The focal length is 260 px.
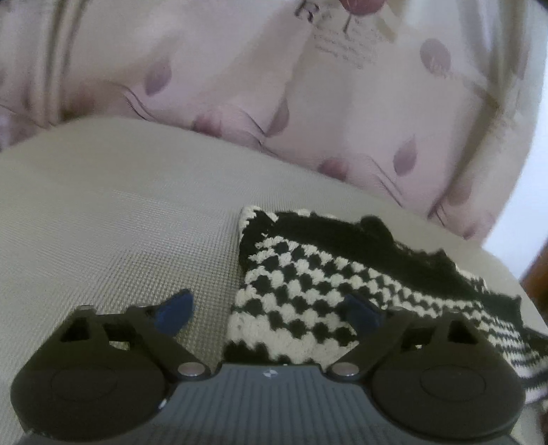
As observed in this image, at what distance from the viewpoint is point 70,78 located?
32.8 cm

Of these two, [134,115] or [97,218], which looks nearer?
[97,218]

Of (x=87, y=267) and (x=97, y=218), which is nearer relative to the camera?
(x=87, y=267)

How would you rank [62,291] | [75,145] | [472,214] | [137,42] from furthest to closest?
[472,214], [137,42], [75,145], [62,291]

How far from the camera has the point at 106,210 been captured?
20.6 centimetres

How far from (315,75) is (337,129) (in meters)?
0.11

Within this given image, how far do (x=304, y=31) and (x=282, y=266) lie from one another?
0.41 meters

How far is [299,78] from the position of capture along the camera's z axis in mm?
382

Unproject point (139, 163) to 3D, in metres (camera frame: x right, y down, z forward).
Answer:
(-0.171, -0.076, 0.297)

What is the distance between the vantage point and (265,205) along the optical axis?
1.032 ft

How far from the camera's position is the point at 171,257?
0.19 metres

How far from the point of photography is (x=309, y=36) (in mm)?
366

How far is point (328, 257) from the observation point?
19.8 centimetres

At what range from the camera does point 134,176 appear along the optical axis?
10.59 inches

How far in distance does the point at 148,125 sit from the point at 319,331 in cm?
44.8

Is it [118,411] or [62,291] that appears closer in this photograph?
[118,411]

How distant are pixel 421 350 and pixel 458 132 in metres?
0.57

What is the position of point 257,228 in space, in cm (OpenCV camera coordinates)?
(-1.4, 0.5, 22.0)

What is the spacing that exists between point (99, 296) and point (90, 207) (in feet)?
0.35

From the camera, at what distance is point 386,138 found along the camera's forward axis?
461 mm

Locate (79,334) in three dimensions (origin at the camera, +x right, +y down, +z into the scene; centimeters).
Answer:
(-6.9, 3.9, 6.7)

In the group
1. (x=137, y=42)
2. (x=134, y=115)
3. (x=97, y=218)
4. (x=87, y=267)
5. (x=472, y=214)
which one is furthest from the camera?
(x=472, y=214)

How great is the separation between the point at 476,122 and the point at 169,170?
2.001 feet
